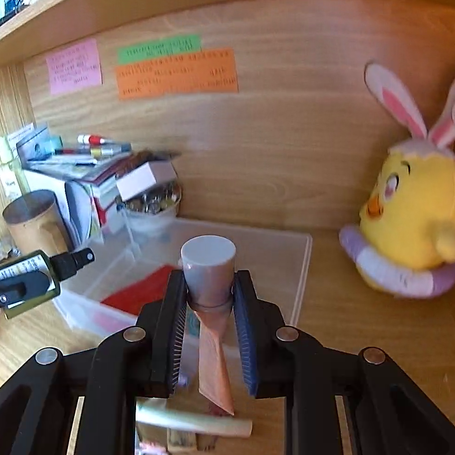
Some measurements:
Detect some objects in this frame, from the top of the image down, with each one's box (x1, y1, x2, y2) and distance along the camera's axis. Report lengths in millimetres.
- green sticky note: [118, 35, 201, 65], 367 mm
- pink sticky note: [46, 39, 102, 95], 448 mm
- orange sticky note: [116, 48, 238, 100], 377 mm
- small white box: [116, 161, 177, 202], 419 mm
- brown cylindrical container: [2, 190, 70, 256], 349 mm
- clear plastic bin: [54, 218, 312, 356], 336 mm
- red cloth: [102, 265, 176, 316], 313 mm

